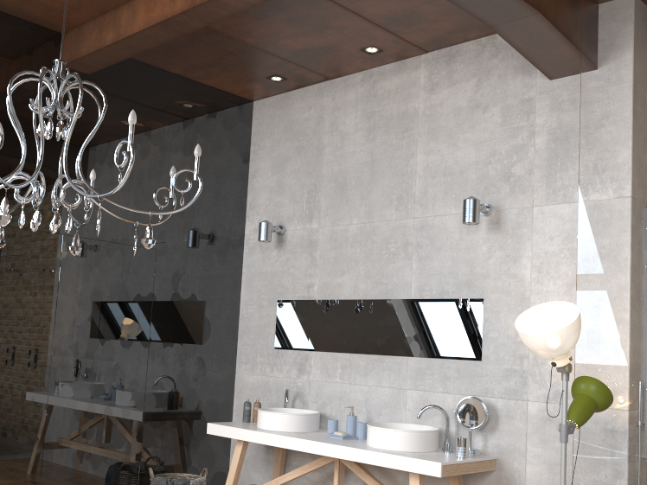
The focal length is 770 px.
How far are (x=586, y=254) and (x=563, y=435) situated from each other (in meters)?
0.89

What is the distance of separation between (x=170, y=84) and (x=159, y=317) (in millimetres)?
1773

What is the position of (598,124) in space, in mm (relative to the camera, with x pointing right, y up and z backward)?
(1294, 555, -3635)

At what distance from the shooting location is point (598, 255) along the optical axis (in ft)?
11.6

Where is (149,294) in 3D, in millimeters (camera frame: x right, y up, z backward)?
(-1280, -382, -5613)

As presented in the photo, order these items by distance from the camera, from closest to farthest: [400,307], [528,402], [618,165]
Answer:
1. [618,165]
2. [528,402]
3. [400,307]

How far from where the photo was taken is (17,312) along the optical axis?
4.89 m

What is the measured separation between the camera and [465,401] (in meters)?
4.51

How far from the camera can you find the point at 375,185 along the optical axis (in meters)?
5.39

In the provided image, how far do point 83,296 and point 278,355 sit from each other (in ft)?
4.96

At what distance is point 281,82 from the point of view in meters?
5.98

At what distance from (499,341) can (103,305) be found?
271 cm

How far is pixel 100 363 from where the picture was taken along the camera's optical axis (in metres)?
5.29

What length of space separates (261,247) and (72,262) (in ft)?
5.06

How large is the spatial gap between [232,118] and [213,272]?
4.19 ft

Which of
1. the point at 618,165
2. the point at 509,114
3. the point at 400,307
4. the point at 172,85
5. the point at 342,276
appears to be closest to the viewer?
the point at 618,165

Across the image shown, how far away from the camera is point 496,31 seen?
413 cm

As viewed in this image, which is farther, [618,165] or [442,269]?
[442,269]

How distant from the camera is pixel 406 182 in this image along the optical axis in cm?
520

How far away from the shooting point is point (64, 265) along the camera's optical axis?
5.14 metres

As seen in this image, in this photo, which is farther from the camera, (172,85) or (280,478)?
(172,85)

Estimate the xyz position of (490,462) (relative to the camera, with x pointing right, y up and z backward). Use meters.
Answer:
(0.96, -1.27, -4.39)

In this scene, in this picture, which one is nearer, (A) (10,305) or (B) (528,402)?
(B) (528,402)
